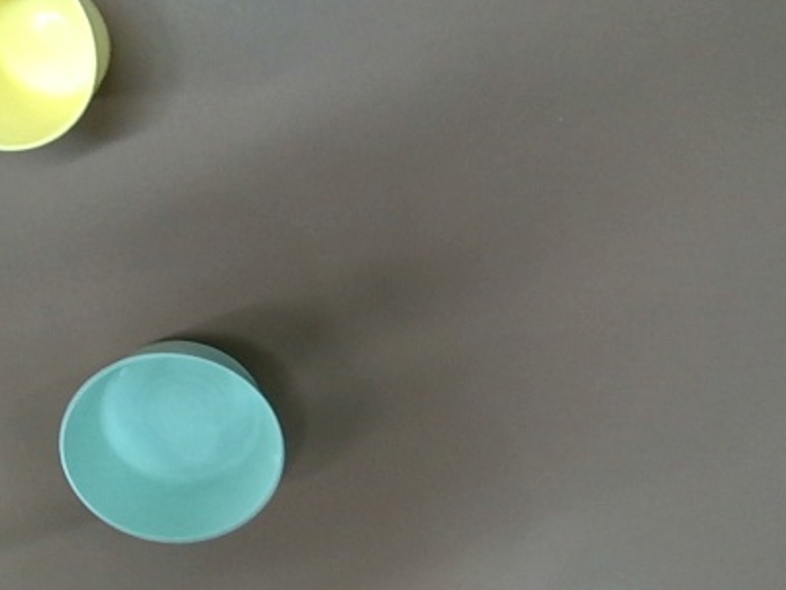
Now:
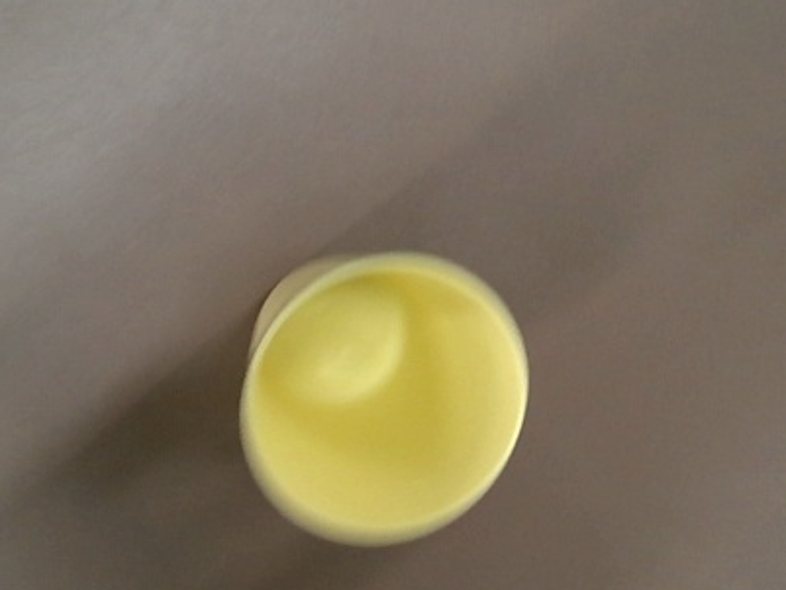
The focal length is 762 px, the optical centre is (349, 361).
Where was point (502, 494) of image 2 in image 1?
[161, 218]
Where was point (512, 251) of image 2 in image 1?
[199, 25]
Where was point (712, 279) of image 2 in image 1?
[361, 105]
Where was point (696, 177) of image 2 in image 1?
[362, 17]
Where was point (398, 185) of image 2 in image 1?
out of view
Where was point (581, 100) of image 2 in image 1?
out of view
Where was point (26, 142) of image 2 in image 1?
out of view
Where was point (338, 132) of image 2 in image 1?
out of view
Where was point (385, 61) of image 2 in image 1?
out of view
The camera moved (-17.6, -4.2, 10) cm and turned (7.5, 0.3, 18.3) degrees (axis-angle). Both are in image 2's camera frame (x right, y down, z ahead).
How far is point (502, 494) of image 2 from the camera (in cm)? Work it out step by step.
In image 1: (161, 218)
Lens distortion: small
Corrected for the turn = (161, 218) rotated by (-7.5, -0.3, -18.3) degrees = (139, 383)
Parallax in x = 139 - 502 = -363 px
Pixels from centre = 139 - 349 = -210 px
Depth = (focal length * move right - pixels from centre * move ahead) / parallax = (762 * (-17.6) - (-210) * 10) / (-363) = (-13411.2 - (-2100)) / (-363) = -11311.2 / (-363) = 31.2 cm
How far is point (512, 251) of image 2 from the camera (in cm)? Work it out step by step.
In image 1: (199, 25)
Lens distortion: small
Corrected for the turn = (199, 25) rotated by (-7.5, -0.3, -18.3) degrees = (123, 197)
Parallax in x = 123 - 512 = -389 px
Pixels from centre = 123 - 349 = -226 px
Depth = (focal length * move right - pixels from centre * move ahead) / parallax = (762 * (-17.6) - (-226) * 10) / (-389) = (-13411.2 - (-2260)) / (-389) = -11151.2 / (-389) = 28.7 cm
